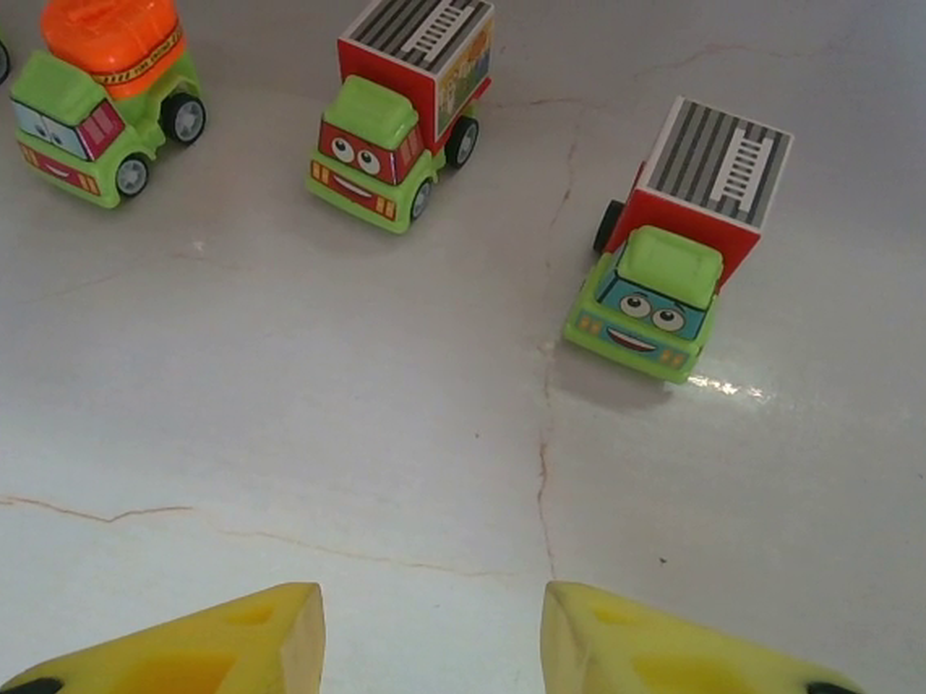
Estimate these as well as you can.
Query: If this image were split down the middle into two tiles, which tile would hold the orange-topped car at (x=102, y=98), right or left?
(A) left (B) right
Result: A
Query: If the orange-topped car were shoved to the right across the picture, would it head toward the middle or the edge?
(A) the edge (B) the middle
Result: B
